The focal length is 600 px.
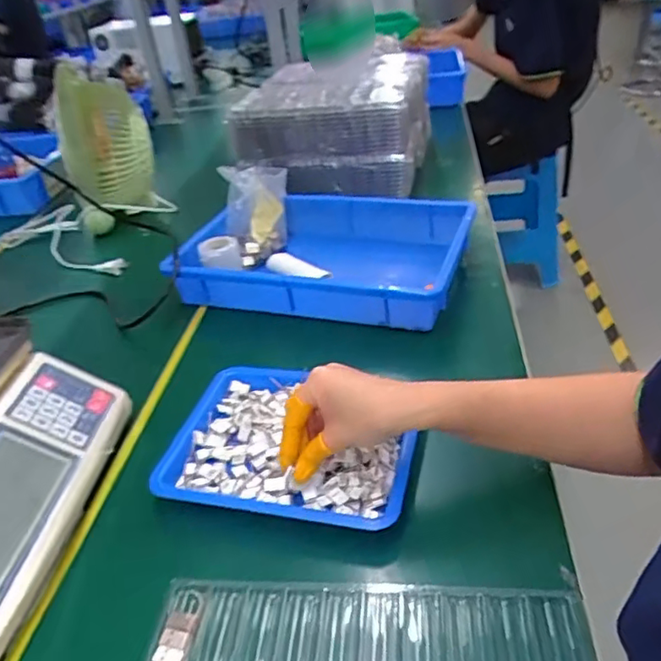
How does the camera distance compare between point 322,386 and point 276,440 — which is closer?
point 322,386

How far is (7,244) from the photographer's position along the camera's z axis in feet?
3.37

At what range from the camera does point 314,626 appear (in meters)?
0.41

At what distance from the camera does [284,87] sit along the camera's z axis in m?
1.03

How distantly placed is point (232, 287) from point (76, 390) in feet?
0.75

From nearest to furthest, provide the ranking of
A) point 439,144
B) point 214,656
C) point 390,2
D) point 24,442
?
point 214,656, point 24,442, point 439,144, point 390,2

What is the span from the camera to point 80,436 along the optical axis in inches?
21.32

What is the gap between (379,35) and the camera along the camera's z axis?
1883 mm

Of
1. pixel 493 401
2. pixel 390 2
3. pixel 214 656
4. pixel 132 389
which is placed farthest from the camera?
pixel 390 2

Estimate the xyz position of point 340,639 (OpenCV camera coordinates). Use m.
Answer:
(0.007, 0.211, 0.407)

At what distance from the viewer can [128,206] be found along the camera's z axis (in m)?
1.02

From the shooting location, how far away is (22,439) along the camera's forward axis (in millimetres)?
509

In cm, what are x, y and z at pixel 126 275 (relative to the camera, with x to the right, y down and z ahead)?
(-30.6, -8.3, 89.4)

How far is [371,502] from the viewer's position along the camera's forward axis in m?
0.49

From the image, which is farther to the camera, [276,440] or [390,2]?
[390,2]

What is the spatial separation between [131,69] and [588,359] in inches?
68.13

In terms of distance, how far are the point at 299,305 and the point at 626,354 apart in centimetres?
140.6

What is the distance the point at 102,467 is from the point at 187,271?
288mm

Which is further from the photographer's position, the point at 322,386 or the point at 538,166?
the point at 538,166

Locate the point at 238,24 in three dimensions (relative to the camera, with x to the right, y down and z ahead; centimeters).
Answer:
(-31.9, -106.3, 207.1)

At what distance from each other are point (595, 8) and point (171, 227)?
56.53 inches

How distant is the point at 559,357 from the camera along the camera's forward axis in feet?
6.80

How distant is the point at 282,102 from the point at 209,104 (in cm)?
87.2
